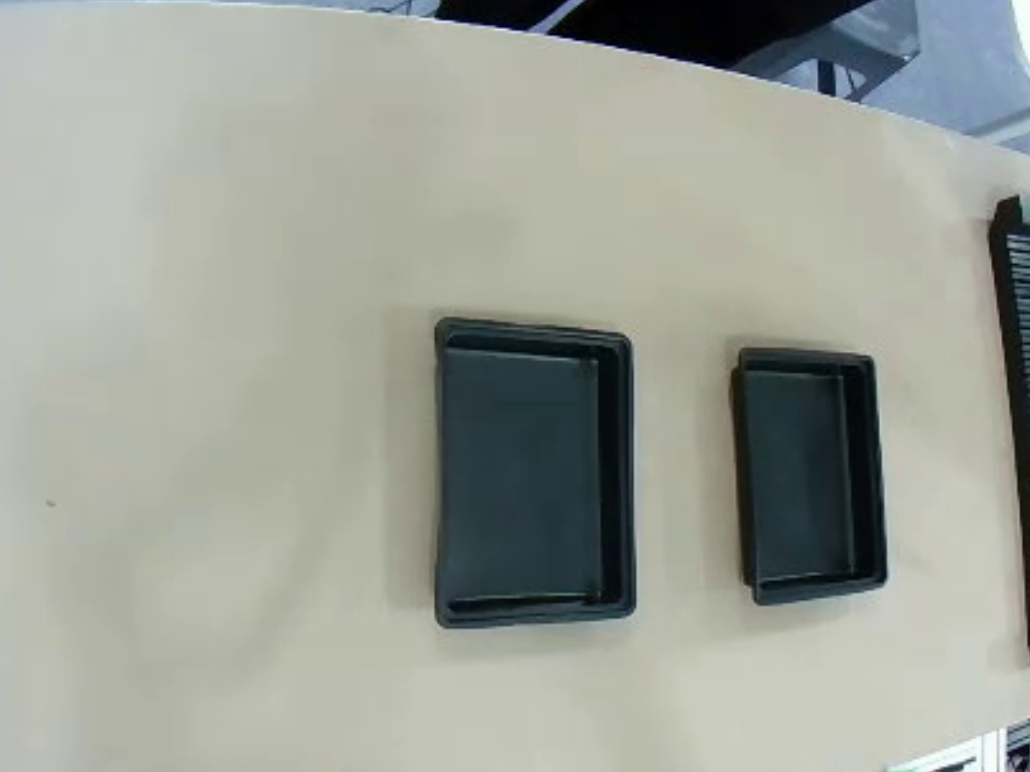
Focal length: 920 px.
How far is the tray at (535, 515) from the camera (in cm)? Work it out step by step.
Physical span ≈ 12.8 cm
Opposite edges: (440, 471), (632, 471)
Span in pixels = 632 - 440 = 192 px
Depth = focal length * physical span / span in pixels = 920 * 12.8 / 192 = 61.3 cm
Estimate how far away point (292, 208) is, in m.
0.531
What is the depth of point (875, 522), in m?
0.726
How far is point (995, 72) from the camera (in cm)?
227.7
